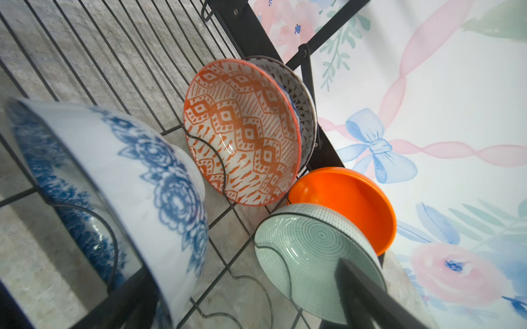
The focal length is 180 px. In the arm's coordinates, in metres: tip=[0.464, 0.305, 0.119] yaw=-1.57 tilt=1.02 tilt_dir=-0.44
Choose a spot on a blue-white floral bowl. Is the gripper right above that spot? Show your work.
Blue-white floral bowl: at (103, 165)
Going straight down, the gripper lands at: (185, 262)
Error right in the image: about -0.067 m
Error up in the image: about 0.031 m
Image right, in the arm's axes = (cos(yaw), sin(yaw)) = (cos(-1.57), sin(-1.57)) = (0.001, -1.000)
Image up, in the arm's axes = (-sin(yaw), cos(yaw)) = (1.000, 0.001)
Move = error right * image right + error up * image up = -0.067 * (0.001, -1.000) + 0.031 * (1.000, 0.001) = (0.031, 0.067) m
Target = tip + move = (0.464, 0.305) + (0.031, 0.067) = (0.495, 0.372) m
Length of the move = sqrt(0.031^2 + 0.067^2) = 0.074 m
Lined up (within 0.02 m)? 0.074 >= 0.02, so no
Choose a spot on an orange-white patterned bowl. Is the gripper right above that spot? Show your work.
Orange-white patterned bowl: at (240, 114)
Going straight down, the gripper lands at: (185, 262)
Error right in the image: about 0.023 m
Error up in the image: about 0.131 m
Image right, in the arm's axes = (cos(yaw), sin(yaw)) = (cos(-1.57), sin(-1.57)) = (0.001, -1.000)
Image up, in the arm's axes = (-sin(yaw), cos(yaw)) = (1.000, 0.001)
Move = error right * image right + error up * image up = 0.023 * (0.001, -1.000) + 0.131 * (1.000, 0.001) = (0.131, -0.023) m
Target = tip + move = (0.464, 0.305) + (0.131, -0.023) = (0.595, 0.282) m
Length of the move = sqrt(0.131^2 + (-0.023)^2) = 0.133 m
Lined up (within 0.02 m)? 0.133 >= 0.02, so no
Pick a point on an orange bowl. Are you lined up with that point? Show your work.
Orange bowl: at (335, 187)
Going straight down, the gripper lands at: (185, 262)
Error right in the image: about 0.134 m
Error up in the image: about 0.068 m
Image right, in the arm's axes = (cos(yaw), sin(yaw)) = (cos(-1.57), sin(-1.57)) = (0.001, -1.000)
Image up, in the arm's axes = (-sin(yaw), cos(yaw)) = (1.000, 0.001)
Move = error right * image right + error up * image up = 0.134 * (0.001, -1.000) + 0.068 * (1.000, 0.001) = (0.068, -0.134) m
Target = tip + move = (0.464, 0.305) + (0.068, -0.134) = (0.532, 0.171) m
Length of the move = sqrt(0.068^2 + (-0.134)^2) = 0.150 m
Lined up (within 0.02 m)? 0.150 >= 0.02, so no
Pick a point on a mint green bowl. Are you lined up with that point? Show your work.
Mint green bowl: at (311, 242)
Going straight down, the gripper lands at: (185, 262)
Error right in the image: about 0.106 m
Error up in the image: about 0.014 m
Image right, in the arm's axes = (cos(yaw), sin(yaw)) = (cos(-1.57), sin(-1.57)) = (0.001, -1.000)
Image up, in the arm's axes = (-sin(yaw), cos(yaw)) = (1.000, 0.001)
Move = error right * image right + error up * image up = 0.106 * (0.001, -1.000) + 0.014 * (1.000, 0.001) = (0.014, -0.106) m
Target = tip + move = (0.464, 0.305) + (0.014, -0.106) = (0.478, 0.199) m
Length of the move = sqrt(0.014^2 + (-0.106)^2) = 0.107 m
Lined up (within 0.02 m)? 0.107 >= 0.02, so no
